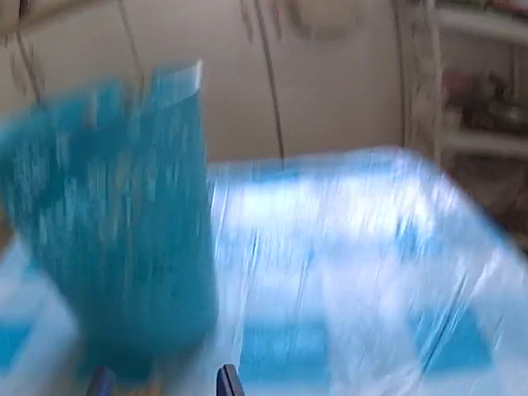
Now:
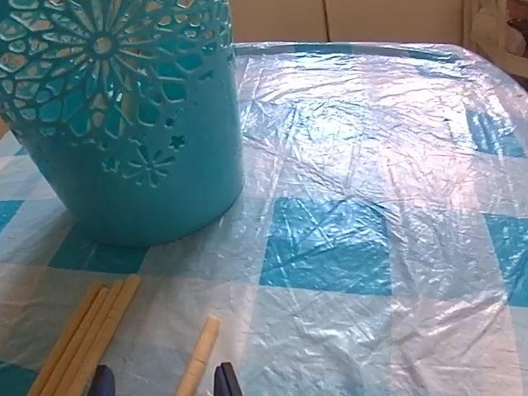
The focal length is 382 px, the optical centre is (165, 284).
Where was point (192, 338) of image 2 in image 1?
out of view
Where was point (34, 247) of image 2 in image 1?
[55, 363]
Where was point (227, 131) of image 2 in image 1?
[208, 274]
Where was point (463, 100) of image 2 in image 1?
[394, 208]
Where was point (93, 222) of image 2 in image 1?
[109, 345]
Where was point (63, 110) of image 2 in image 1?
[96, 269]
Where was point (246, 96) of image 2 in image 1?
[214, 227]
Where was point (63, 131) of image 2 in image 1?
[94, 283]
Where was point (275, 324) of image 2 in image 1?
out of view
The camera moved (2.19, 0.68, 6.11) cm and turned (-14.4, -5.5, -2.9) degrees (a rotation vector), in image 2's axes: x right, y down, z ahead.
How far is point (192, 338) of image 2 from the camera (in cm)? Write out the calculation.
Match in image 1: out of view, so can't triangulate
Depth ≈ 14.6 cm
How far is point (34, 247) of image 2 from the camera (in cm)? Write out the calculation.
Match in image 1: (55, 363)
Lens distortion: too large to triangulate
Depth ≈ 21.2 cm
